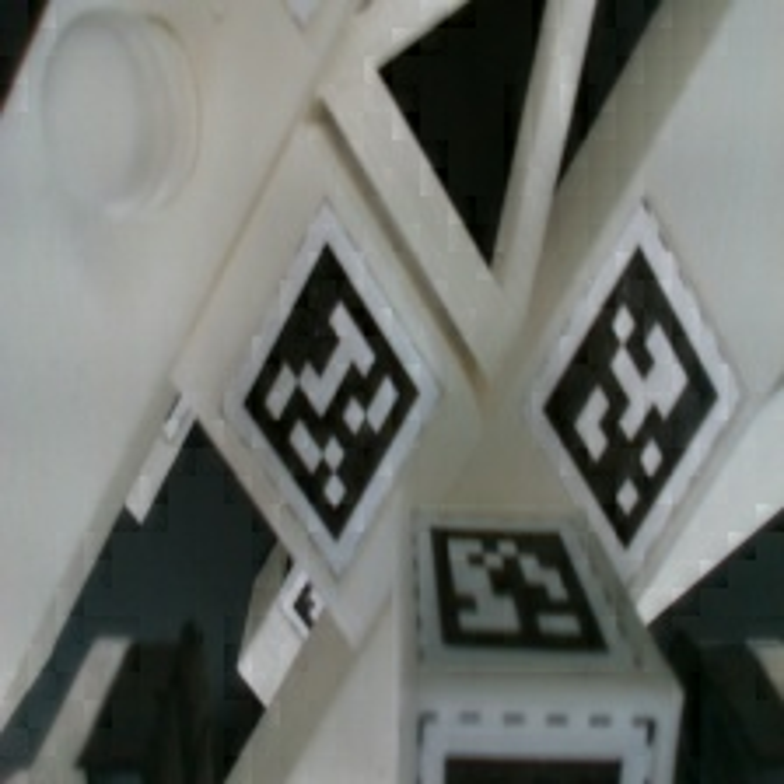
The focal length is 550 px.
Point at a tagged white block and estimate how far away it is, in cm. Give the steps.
Position in the image: (526, 656)
Endpoints: (404, 649), (652, 649)
Size in pixels = 652 - 404 = 248 px
True size: about 2.8 cm
Distance = focal length * true size / size in pixels = 550 * 2.8 / 248 = 6.2 cm
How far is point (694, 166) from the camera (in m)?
0.081
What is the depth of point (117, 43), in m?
0.064
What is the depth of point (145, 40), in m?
0.068
